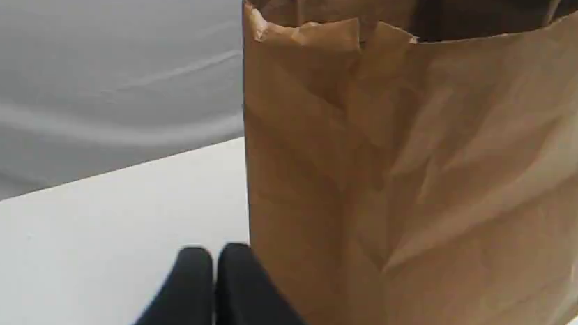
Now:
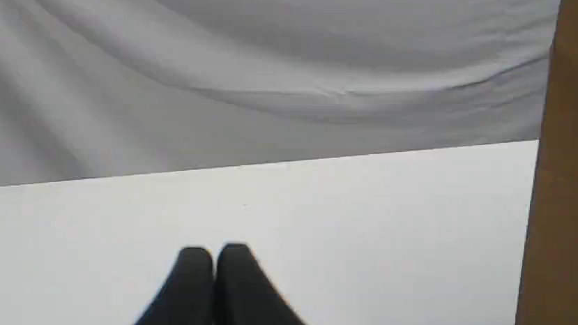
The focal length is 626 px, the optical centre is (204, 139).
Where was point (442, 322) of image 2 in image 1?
hidden
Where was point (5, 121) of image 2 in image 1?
out of view
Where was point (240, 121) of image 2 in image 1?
[19, 137]
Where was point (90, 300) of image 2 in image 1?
out of view
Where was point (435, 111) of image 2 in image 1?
[197, 99]
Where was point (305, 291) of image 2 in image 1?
[95, 310]
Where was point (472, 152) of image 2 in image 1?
[225, 144]
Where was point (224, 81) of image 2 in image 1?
out of view
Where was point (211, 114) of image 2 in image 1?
out of view
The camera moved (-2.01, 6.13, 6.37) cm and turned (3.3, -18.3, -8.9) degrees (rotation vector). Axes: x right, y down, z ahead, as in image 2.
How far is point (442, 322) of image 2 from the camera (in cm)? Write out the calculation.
Same point in image 1: hidden, so can't triangulate
Depth ≈ 43.1 cm
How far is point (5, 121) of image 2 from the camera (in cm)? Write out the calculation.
Same point in image 1: out of view, so can't triangulate
Depth ≈ 90.2 cm
